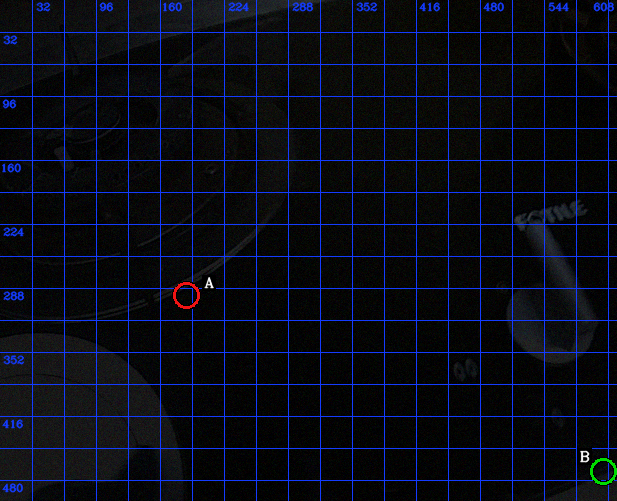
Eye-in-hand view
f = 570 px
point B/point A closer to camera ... point B
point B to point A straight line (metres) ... 0.187
